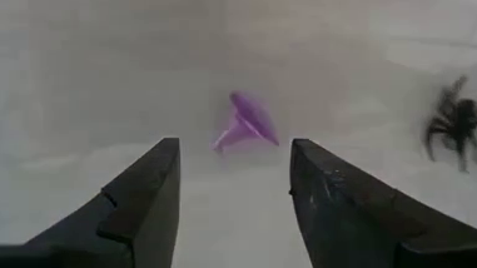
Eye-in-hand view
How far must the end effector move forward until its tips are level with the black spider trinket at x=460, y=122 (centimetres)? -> 4.4
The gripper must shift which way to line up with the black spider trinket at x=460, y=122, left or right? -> right
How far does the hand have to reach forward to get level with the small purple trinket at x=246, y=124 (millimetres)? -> 39
